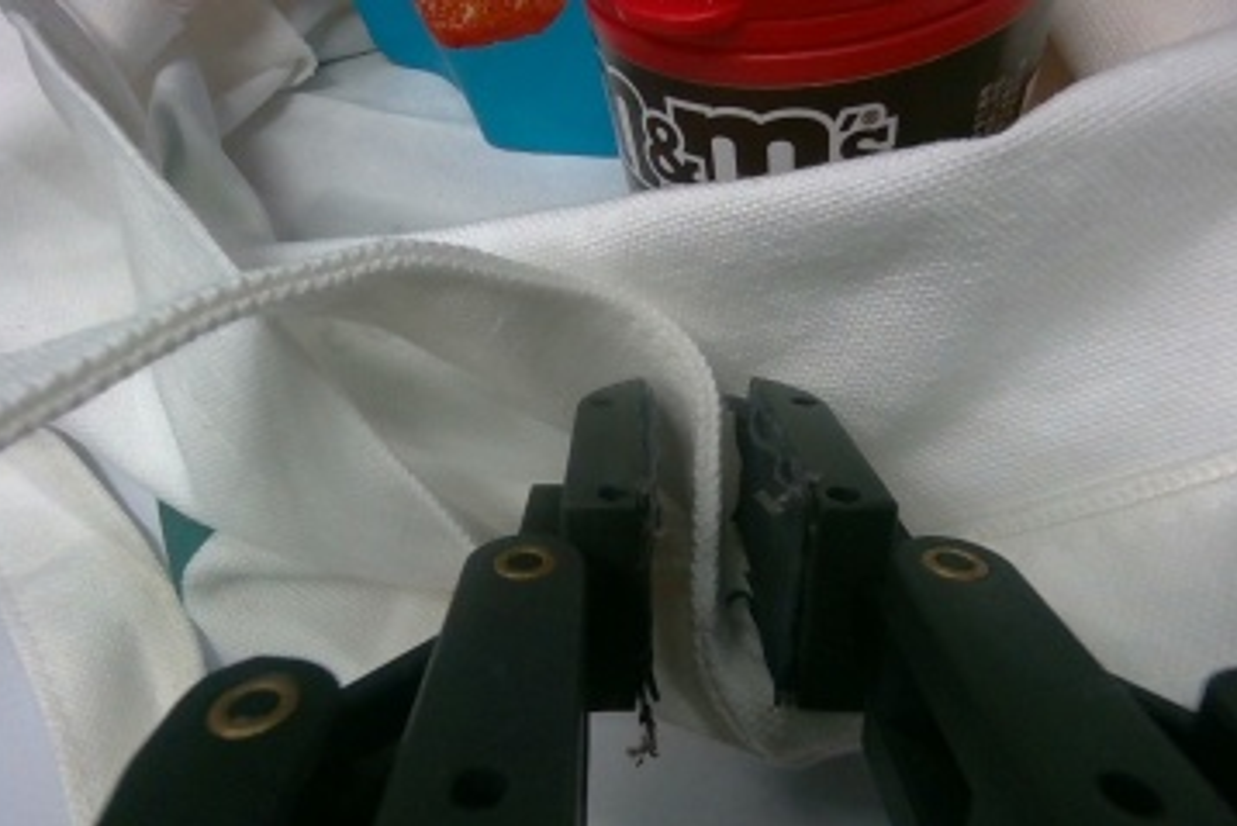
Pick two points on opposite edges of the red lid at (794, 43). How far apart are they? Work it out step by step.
Physical size ≈ 4.4 cm
Edges: (602, 43), (969, 43)
Size in pixels = 969 - 602 = 367 px
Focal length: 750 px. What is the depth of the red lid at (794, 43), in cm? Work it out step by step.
Distance from the camera = focal length · physical size / size in pixels = 750 · 4.4 / 367 = 9.0 cm
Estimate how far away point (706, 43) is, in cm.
8.8
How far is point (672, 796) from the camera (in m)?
0.105
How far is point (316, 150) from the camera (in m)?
0.211
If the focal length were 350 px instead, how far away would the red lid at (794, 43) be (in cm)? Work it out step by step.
Distance from the camera = focal length · physical size / size in pixels = 350 · 4.4 / 367 = 4.2 cm
